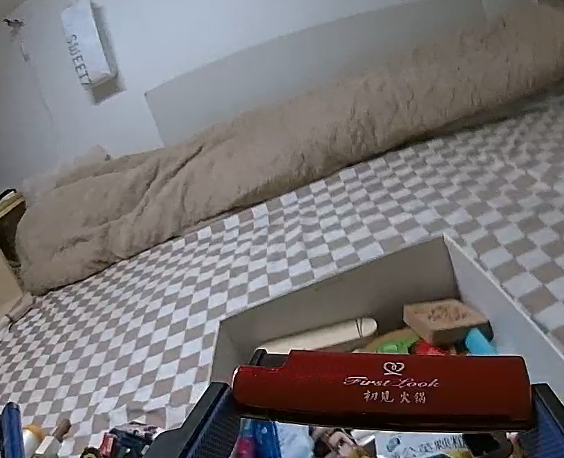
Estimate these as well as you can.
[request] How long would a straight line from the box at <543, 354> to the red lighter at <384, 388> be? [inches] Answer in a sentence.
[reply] As the crow flies, the box at <543, 354> to the red lighter at <384, 388> is 8.3 in.
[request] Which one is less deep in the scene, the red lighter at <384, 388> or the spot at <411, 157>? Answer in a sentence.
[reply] Looking at the red lighter at <384, 388> and the spot at <411, 157>, what sits nearer the lens is the red lighter at <384, 388>.
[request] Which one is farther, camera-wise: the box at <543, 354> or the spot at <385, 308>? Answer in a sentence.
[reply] Of the box at <543, 354> and the spot at <385, 308>, the one with the larger depth is the spot at <385, 308>.
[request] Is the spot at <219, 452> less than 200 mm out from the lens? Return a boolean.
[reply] True
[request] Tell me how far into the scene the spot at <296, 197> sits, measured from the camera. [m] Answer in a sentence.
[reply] In camera coordinates, the spot at <296, 197> has a depth of 1.066 m.
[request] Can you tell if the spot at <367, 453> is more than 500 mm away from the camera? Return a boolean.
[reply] False
